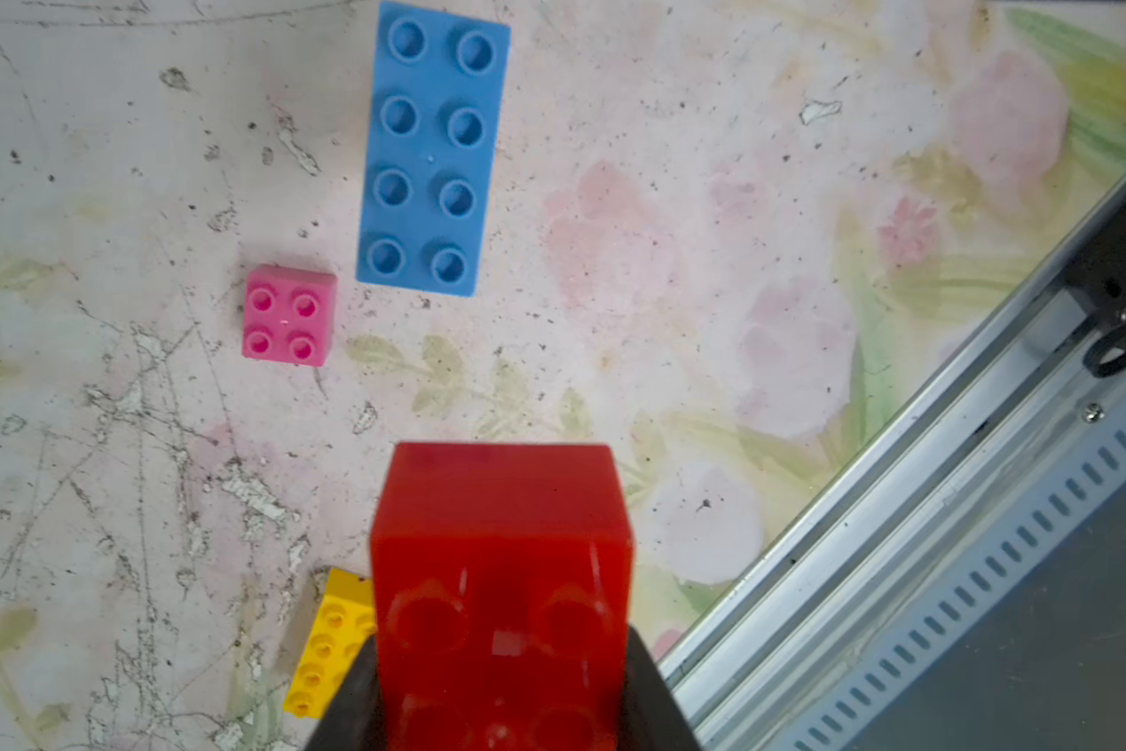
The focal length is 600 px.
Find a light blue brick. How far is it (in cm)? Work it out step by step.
Position in the image: (437, 51)
Edge pixels: (368, 141), (493, 157)
Span in the image = √((493 − 368)² + (157 − 141)²) = 126 px
Real span ≈ 3.1 cm
Depth = focal length × real span / span in the image = 600 × 3.1 / 126 = 14.8 cm
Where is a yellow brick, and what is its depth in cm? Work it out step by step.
Position in the image: (342, 628)
Edge pixels: (310, 717), (361, 578)
Span in the image = √((361 − 310)² + (717 − 578)²) = 148 px
Real span ≈ 6.6 cm
Depth = focal length × real span / span in the image = 600 × 6.6 / 148 = 26.8 cm
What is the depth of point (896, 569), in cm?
31.7
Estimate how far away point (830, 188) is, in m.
0.263
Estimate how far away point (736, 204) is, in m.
0.260
